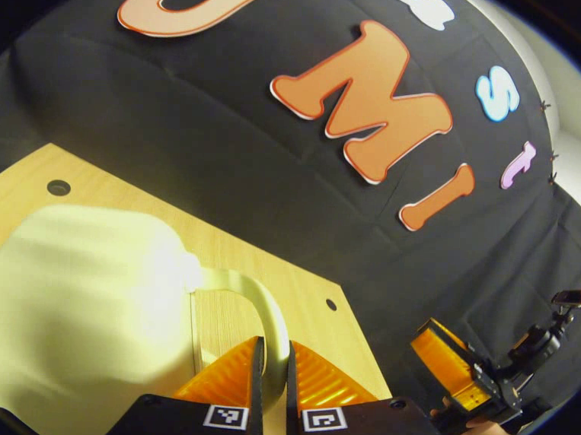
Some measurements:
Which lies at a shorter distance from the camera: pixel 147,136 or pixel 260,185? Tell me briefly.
Pixel 147,136 is nearer.
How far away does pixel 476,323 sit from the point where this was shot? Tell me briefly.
652 mm.
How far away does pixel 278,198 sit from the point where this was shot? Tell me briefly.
614 mm from the camera.
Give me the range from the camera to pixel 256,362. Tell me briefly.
Close to 103 mm.
